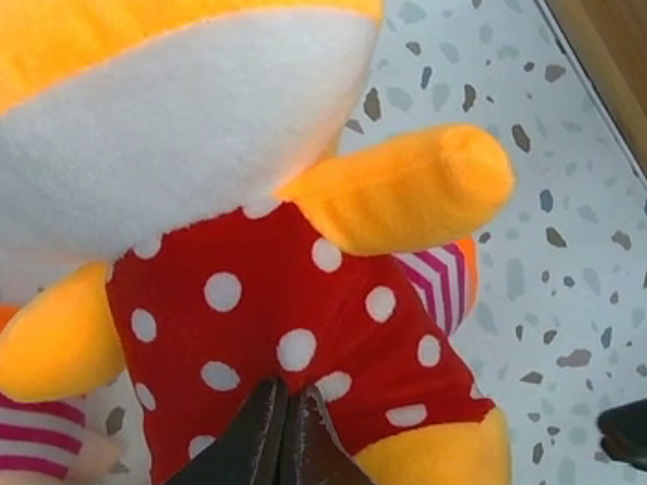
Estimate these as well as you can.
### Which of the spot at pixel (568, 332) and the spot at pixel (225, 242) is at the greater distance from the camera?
spot at pixel (568, 332)

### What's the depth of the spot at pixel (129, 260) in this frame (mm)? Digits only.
152

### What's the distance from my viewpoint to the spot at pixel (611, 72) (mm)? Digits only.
518

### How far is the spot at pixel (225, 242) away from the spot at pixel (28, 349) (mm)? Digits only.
61

